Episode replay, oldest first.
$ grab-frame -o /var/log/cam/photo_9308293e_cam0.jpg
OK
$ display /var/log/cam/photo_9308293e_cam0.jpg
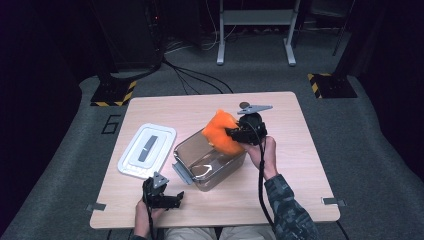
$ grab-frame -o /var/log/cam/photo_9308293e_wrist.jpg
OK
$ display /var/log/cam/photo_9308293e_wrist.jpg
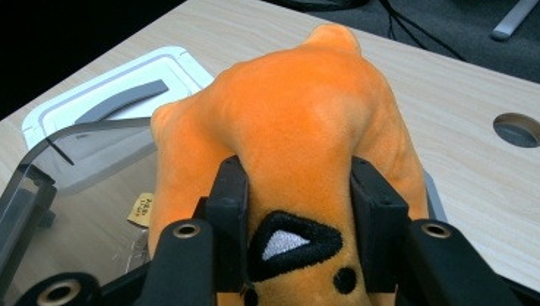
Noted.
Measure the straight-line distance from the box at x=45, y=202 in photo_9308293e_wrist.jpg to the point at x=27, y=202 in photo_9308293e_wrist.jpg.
17 mm

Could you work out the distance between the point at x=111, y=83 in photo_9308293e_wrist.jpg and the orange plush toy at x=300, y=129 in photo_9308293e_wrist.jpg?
452 mm

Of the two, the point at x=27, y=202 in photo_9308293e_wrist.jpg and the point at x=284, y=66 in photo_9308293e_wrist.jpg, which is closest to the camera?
The point at x=284, y=66 in photo_9308293e_wrist.jpg

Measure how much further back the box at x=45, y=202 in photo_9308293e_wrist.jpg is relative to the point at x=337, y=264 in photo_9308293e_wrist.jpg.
171 mm

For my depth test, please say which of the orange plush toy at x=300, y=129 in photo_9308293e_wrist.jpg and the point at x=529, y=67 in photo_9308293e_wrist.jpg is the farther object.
The point at x=529, y=67 in photo_9308293e_wrist.jpg

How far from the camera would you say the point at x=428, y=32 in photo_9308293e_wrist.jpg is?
1517 mm

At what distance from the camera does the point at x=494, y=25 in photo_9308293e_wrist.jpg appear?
1507 mm

